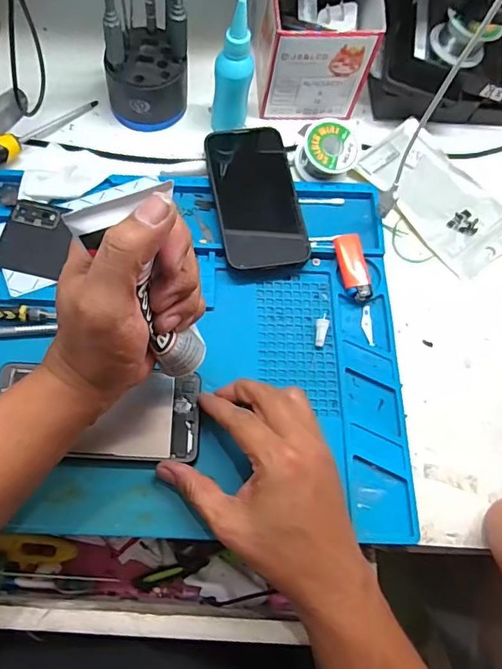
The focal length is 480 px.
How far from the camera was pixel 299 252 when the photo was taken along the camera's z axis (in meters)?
0.432

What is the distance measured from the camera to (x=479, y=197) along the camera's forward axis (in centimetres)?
50.6

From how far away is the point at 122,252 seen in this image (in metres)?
0.229

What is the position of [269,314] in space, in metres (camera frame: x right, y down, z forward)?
(0.014, -0.018, 0.427)

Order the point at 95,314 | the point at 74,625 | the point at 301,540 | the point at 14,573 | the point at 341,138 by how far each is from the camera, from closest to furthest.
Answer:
the point at 95,314
the point at 301,540
the point at 74,625
the point at 14,573
the point at 341,138

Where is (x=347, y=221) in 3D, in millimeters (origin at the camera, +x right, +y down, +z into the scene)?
(88, -107, 476)

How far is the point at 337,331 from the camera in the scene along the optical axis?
0.427m

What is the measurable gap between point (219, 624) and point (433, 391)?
25.1 cm

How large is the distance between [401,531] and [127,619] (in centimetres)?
21.3

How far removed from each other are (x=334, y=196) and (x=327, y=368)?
17.3 cm

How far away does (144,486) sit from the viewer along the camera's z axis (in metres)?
0.355

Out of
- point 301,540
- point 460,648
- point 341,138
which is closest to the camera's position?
point 301,540

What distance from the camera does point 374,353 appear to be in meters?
0.423

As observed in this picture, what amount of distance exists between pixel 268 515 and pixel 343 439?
110 mm

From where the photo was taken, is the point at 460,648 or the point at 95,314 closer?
the point at 95,314

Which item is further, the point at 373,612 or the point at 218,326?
the point at 218,326

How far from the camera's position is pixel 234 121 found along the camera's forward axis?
1.588 ft

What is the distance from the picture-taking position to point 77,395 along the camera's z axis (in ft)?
0.875

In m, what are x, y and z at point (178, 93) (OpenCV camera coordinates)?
(-0.074, -0.239, 0.482)

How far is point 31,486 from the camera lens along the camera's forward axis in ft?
0.918

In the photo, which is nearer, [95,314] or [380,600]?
[95,314]

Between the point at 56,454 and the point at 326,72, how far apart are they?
41.5cm

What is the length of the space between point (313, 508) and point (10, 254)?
1.058ft
